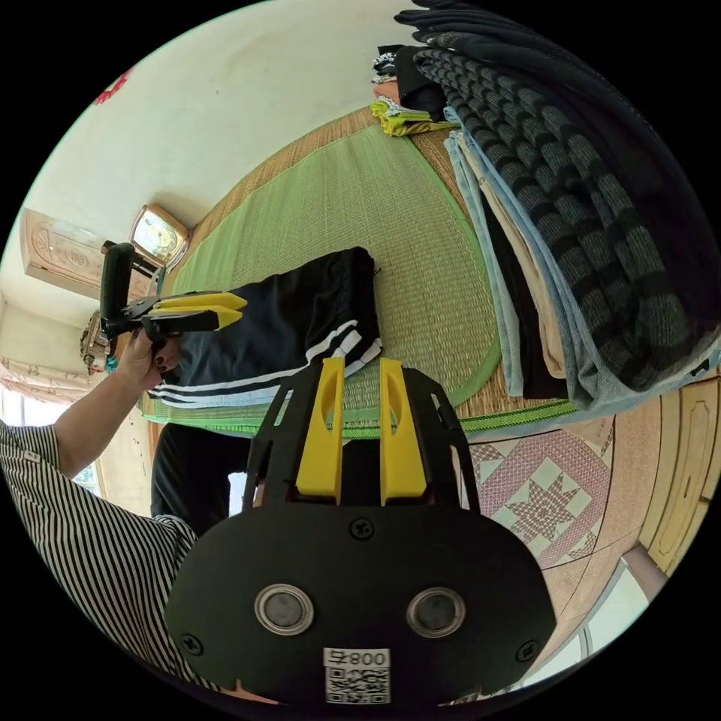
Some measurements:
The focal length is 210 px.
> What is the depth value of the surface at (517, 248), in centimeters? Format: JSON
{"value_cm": 14.0}
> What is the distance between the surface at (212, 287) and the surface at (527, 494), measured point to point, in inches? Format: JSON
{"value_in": 50.6}
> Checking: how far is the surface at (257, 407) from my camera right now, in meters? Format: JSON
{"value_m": 0.324}
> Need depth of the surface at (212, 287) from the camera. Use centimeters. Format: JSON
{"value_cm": 48.5}
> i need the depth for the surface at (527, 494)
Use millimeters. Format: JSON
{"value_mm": 576}
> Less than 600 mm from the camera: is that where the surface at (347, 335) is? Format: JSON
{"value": true}
